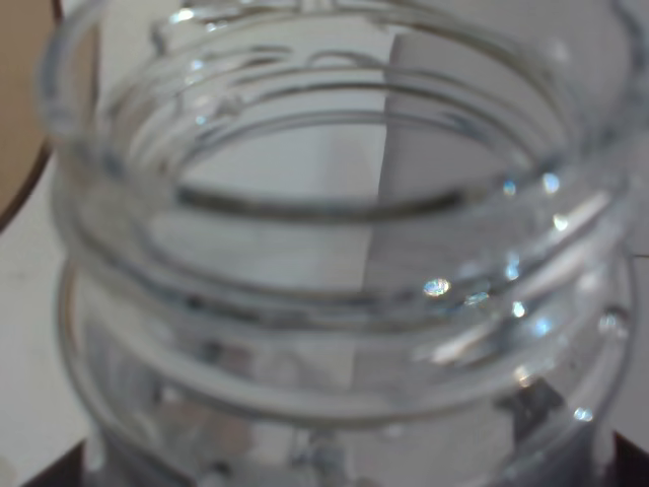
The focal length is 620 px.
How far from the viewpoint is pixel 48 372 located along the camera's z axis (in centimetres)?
20.3
